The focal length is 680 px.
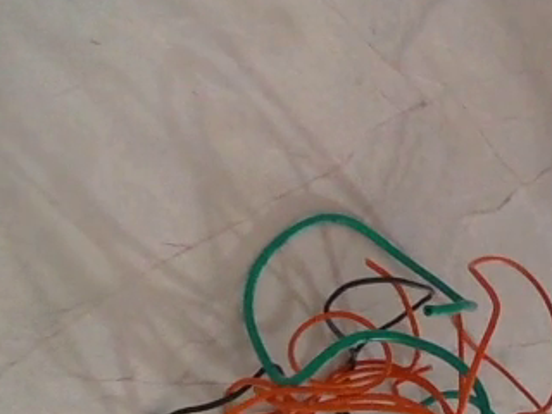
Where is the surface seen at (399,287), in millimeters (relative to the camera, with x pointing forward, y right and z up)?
(234, 43, -28)

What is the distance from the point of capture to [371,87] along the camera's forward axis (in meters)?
0.23

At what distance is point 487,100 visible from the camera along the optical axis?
0.25m

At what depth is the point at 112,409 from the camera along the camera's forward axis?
0.641ft

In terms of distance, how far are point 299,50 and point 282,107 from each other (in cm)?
1.9

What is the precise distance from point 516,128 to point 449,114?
0.111ft

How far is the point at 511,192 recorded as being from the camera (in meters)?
0.25

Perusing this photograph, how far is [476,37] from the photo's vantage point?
0.24 m

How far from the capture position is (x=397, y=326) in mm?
234

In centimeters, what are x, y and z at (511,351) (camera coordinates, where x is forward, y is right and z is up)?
(25.8, 9.3, -5.7)

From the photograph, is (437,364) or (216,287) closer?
(216,287)

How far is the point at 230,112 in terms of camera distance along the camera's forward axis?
0.20 meters

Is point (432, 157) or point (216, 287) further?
point (432, 157)

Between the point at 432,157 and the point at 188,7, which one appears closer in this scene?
the point at 188,7

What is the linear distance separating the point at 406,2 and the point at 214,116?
0.08 meters

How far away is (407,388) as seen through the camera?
23.7cm

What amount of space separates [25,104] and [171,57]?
0.04 metres

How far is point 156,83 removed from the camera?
195mm

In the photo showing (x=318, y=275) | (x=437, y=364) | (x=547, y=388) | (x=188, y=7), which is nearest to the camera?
(x=188, y=7)

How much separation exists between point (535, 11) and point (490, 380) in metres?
0.15

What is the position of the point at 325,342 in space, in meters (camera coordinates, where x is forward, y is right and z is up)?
(0.222, 0.016, -0.044)

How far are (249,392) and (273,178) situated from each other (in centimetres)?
6.6

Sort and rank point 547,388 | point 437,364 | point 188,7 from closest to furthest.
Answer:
point 188,7 → point 437,364 → point 547,388
